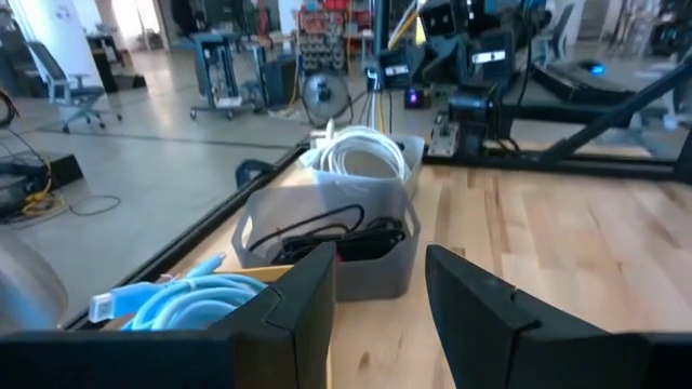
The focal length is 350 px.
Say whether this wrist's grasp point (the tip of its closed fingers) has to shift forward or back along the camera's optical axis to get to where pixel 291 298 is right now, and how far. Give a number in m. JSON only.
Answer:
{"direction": "back", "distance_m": 0.039}

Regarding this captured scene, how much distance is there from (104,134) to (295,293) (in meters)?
4.66

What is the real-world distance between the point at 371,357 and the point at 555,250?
28.9 centimetres

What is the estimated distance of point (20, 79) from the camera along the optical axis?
3.88m

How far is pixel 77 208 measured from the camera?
8.186 ft

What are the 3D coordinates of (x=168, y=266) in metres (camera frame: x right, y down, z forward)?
(-0.233, 0.088, 0.448)

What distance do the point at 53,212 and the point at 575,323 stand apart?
3224 mm

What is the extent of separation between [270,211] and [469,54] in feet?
1.10

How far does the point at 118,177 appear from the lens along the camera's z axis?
2.95m

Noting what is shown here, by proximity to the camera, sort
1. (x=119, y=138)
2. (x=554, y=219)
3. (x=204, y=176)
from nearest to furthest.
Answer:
(x=554, y=219), (x=204, y=176), (x=119, y=138)

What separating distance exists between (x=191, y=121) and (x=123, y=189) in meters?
1.64

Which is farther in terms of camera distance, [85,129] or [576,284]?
[85,129]

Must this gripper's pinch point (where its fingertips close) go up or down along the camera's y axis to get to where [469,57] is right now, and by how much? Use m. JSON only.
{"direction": "up", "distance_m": 0.204}

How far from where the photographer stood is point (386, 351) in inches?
12.85

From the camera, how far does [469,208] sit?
0.55 meters

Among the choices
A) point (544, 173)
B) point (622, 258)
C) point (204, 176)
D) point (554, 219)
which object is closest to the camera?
point (622, 258)

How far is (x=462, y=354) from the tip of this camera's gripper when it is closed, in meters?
0.04

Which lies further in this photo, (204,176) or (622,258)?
(204,176)

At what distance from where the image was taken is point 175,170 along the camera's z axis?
3.05 metres

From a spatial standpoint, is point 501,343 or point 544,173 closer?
point 501,343

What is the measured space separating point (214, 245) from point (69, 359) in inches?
19.09

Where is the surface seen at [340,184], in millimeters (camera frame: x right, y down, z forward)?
(-13, -20, 510)

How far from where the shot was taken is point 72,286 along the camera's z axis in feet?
5.85

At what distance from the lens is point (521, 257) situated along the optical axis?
0.44 metres

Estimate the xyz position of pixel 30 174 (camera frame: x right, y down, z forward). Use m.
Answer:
(-2.405, -0.176, 2.617)

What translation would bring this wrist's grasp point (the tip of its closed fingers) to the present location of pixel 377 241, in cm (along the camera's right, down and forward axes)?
(2.5, 3.4, 31.9)

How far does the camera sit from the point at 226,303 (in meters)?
0.24
